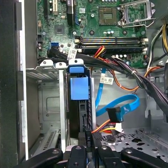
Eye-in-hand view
How far away does the black connector seen at x=88, y=139 sit from the point where this was shot, in meters?
Answer: 0.156 m
How far away does the motherboard seen at x=109, y=21 sit from the point where this was shot, in meters?
Answer: 0.314 m
How far away does the disk seen at x=79, y=88 sit from the point where this was shot, in meters?
Answer: 0.162 m
How far away does the point at x=128, y=123 sit from the point where this was shot, in meters?
Answer: 0.325 m
How far away does the point at x=128, y=16 sit from the point where this was shot, in meters?
Answer: 0.319 m
